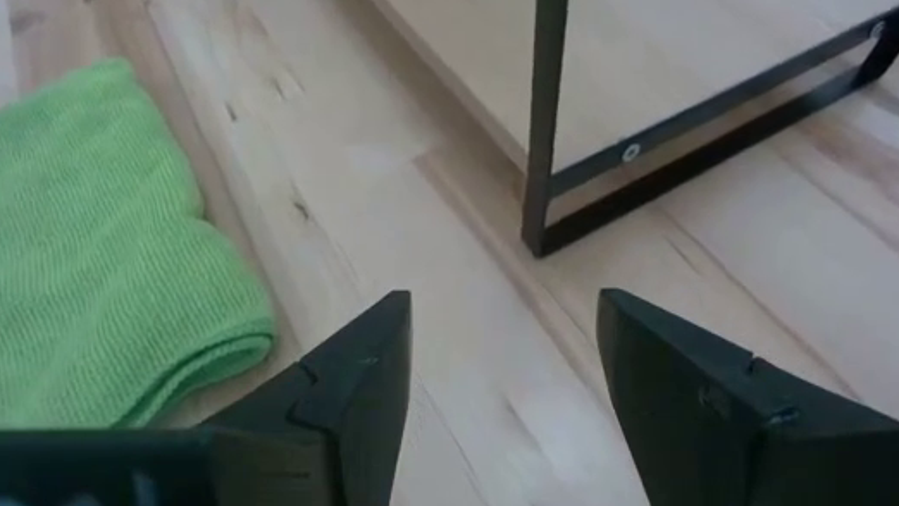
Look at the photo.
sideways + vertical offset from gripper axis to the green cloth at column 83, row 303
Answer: left 14.0 centimetres, down 4.3 centimetres
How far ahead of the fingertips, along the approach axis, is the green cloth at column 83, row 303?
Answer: 7.6 centimetres
